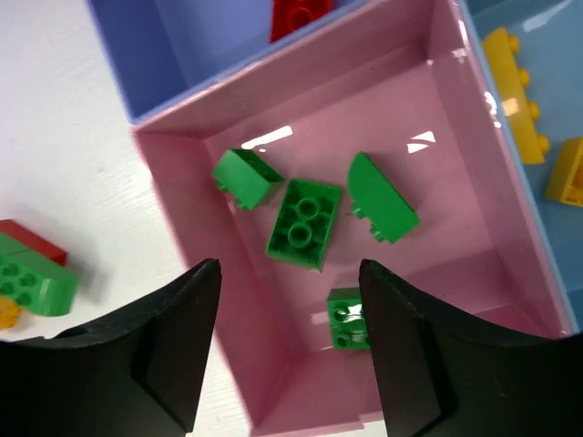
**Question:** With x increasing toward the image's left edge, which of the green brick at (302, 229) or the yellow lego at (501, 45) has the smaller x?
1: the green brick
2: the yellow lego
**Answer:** 2

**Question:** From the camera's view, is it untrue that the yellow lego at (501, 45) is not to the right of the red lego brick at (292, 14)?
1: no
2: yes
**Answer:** 2

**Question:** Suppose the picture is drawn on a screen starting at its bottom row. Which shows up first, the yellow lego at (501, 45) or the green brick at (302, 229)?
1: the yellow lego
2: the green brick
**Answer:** 2

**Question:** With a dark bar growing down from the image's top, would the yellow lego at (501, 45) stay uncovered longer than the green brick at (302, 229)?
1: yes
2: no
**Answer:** 2

